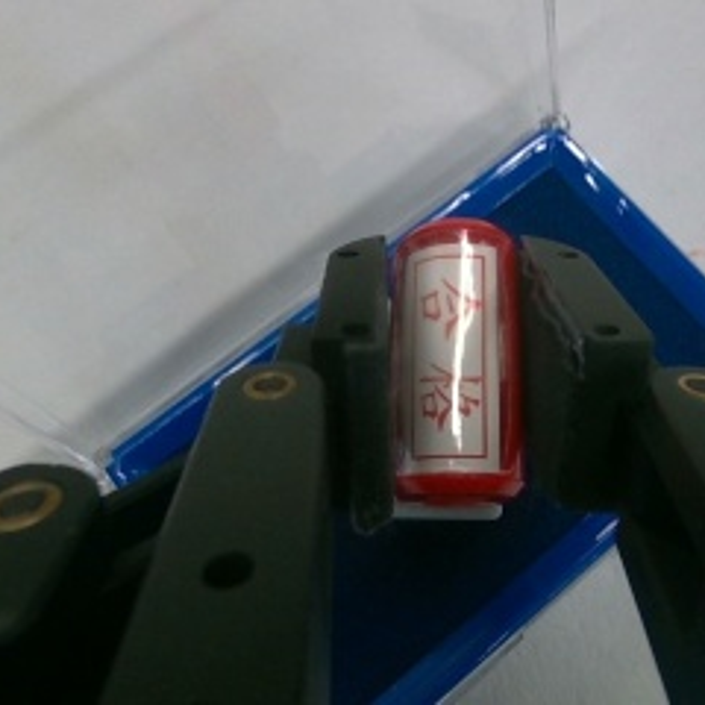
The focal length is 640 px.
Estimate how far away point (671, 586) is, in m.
0.072
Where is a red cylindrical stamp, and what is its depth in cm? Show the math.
Pixel: (453, 315)
Edges: (453, 218), (460, 503)
Size in the image = sqrt((460 - 453)^2 + (503 - 218)^2) = 285 px
True size ≈ 4.8 cm
Depth = focal length * true size / size in the image = 640 * 4.8 / 285 = 10.8 cm
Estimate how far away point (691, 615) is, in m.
0.066
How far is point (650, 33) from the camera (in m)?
0.181
